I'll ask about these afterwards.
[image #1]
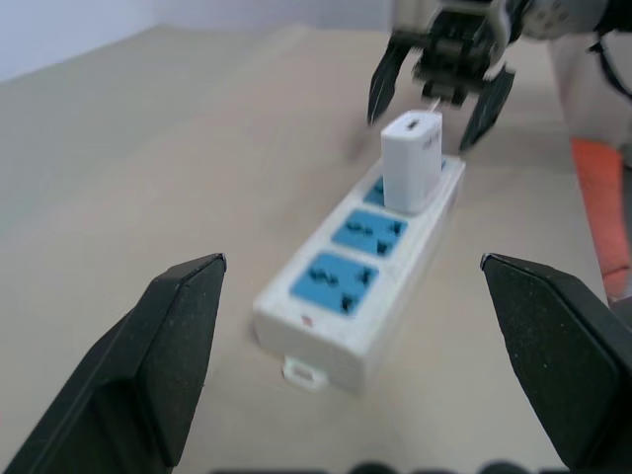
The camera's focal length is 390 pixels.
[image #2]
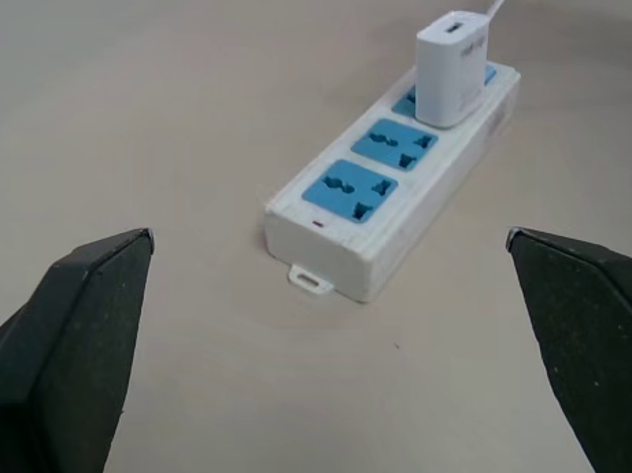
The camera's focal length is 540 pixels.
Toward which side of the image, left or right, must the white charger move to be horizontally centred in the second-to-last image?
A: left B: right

A

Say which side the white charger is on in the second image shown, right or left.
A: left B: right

B

